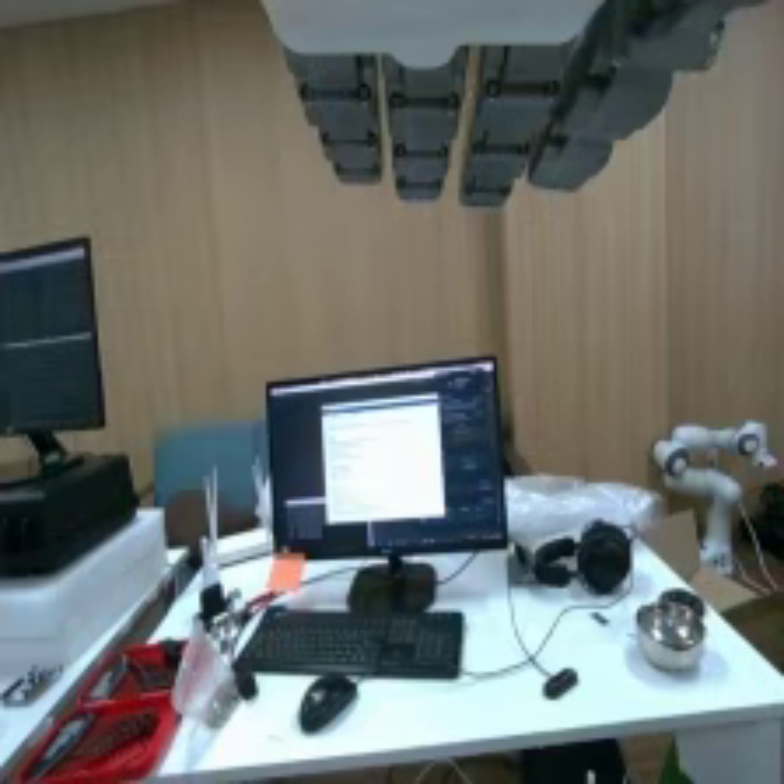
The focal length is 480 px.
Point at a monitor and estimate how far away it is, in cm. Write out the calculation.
Location: (393, 463)
Edges: (275, 494), (502, 479)
Size in the image = sqrt((502 - 275)^2 + (494 - 479)^2) = 227 px
Real size: about 53.3 cm
Depth = focal length * real size / size in the image = 480 * 53.3 / 227 = 112.7 cm
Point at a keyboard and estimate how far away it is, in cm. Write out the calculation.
Location: (285, 642)
Edges: (250, 642), (460, 646)
Size in the image = sqrt((460 - 250)^2 + (646 - 642)^2) = 210 px
Real size: about 43.9 cm
Depth = focal length * real size / size in the image = 480 * 43.9 / 210 = 100.3 cm
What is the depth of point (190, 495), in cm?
235.5
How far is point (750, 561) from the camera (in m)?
2.548
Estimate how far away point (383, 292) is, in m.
2.803
